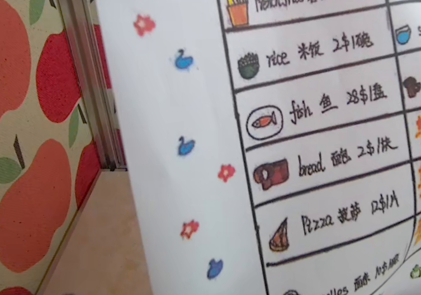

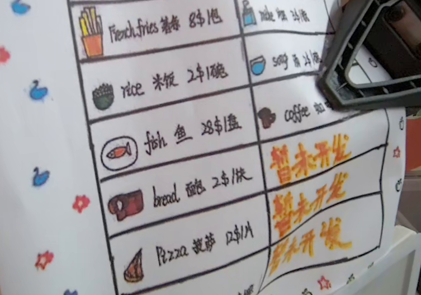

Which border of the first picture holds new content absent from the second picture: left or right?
left
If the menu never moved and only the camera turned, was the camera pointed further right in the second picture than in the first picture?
yes
